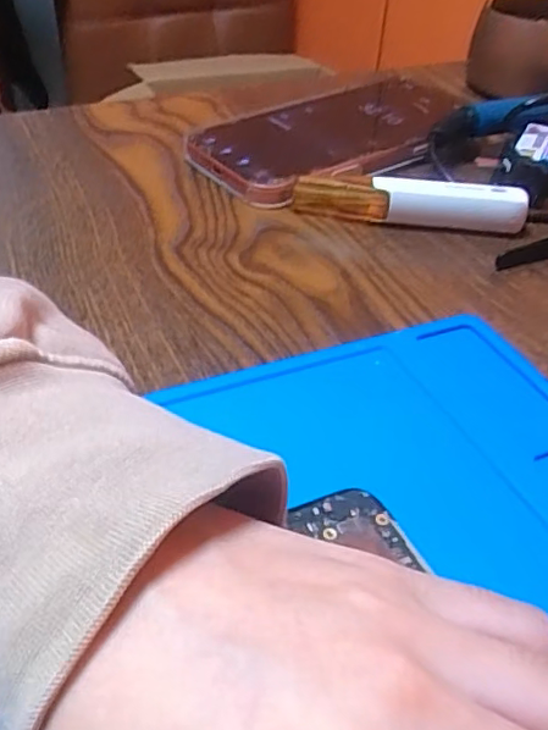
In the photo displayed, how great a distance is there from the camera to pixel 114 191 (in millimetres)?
348

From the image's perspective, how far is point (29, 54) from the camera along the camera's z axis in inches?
43.86

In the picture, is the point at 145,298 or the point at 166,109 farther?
the point at 166,109

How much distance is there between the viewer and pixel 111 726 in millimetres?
118

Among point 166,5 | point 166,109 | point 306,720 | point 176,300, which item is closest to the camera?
point 306,720

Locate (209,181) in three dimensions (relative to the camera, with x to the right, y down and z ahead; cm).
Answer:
(-3.4, -9.5, 36.5)

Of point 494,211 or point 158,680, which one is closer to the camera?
point 158,680

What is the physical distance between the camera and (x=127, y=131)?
0.408 m

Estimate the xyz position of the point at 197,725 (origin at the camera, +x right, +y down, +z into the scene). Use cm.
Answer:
(-1.2, 5.8, 11.3)

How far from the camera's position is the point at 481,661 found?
130 mm

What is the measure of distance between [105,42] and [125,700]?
116.5cm

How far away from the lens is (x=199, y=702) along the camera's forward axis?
0.379 ft

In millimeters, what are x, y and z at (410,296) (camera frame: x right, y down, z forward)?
(55, -28, 288)

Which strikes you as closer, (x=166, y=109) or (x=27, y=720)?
(x=27, y=720)

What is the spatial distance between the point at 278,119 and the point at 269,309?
0.167 m

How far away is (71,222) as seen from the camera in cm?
32.4

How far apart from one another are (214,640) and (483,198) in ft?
0.854

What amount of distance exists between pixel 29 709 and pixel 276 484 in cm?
6.7

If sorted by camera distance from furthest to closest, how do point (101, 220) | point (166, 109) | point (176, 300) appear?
point (166, 109) > point (101, 220) > point (176, 300)

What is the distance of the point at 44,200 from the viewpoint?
0.343 meters

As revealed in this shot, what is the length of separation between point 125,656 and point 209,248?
0.211 m

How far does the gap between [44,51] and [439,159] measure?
37.18 inches

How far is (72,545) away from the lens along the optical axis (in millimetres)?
132
